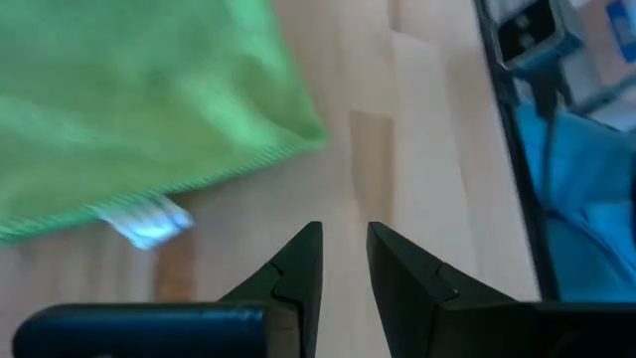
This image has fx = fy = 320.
| distance from fingertips to the small white tag | 0.08 m. |
